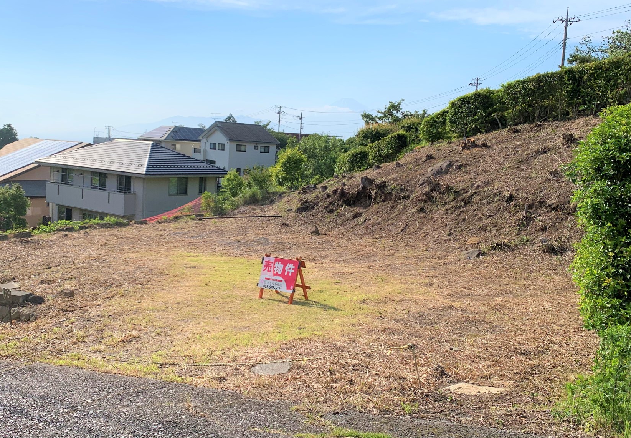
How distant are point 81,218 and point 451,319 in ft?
75.4

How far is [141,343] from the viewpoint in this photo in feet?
19.4

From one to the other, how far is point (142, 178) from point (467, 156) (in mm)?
14186

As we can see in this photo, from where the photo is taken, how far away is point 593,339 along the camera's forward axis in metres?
5.84

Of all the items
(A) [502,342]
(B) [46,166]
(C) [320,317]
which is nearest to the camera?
(A) [502,342]

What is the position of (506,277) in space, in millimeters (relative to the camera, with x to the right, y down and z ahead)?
(3501, 1081, 9543)

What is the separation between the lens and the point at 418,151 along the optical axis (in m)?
19.2

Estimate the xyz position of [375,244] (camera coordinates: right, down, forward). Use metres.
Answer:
(1.54, 0.66, 13.11)

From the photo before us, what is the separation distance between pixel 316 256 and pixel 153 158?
1494 cm

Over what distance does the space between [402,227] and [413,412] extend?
1026 centimetres

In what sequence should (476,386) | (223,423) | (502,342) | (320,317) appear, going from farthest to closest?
1. (320,317)
2. (502,342)
3. (476,386)
4. (223,423)

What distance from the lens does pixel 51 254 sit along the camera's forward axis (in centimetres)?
1107

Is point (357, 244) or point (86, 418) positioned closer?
point (86, 418)

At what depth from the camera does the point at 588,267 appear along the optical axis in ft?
15.4

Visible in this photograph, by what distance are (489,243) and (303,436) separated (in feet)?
29.9

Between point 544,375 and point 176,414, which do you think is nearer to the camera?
point 176,414

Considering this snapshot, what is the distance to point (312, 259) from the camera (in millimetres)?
11365

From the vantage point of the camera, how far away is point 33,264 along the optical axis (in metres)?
10.0

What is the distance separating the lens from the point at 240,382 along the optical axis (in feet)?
15.3

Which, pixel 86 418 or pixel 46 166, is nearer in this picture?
pixel 86 418

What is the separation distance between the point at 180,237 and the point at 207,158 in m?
30.3

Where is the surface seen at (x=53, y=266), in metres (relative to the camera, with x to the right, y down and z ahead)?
(-5.21, 0.94, 9.93)

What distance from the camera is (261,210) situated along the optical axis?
749 inches
